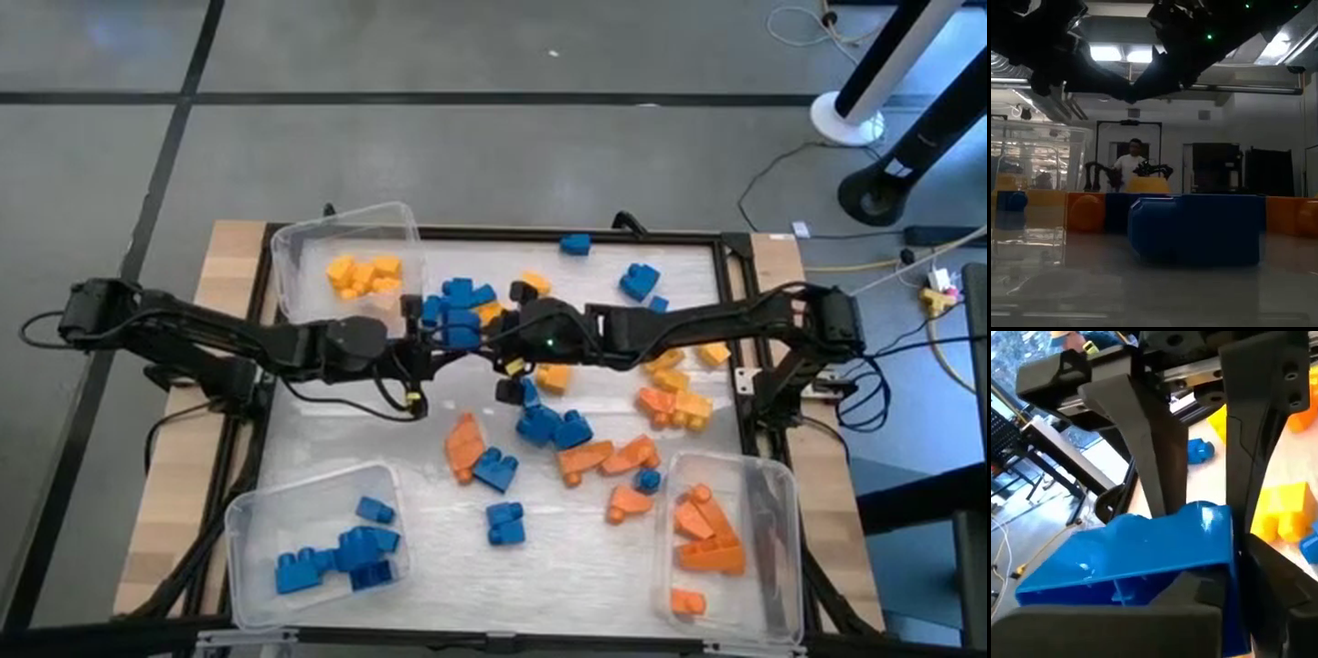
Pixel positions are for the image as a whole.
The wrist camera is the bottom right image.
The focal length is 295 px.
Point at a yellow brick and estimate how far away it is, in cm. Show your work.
Pixel: (1280, 508)
Opposite edges: (1283, 540), (1285, 484)
Size in the image = √((1285 − 1283)² + (540 − 484)²) = 56 px
Actual size ≈ 6.1 cm
Distance = focal length × actual size ÷ size in the image = 295 × 6.1 ÷ 56 = 32.1 cm
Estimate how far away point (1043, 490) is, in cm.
403.4
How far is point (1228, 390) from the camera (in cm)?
11.0
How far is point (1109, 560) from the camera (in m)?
0.088
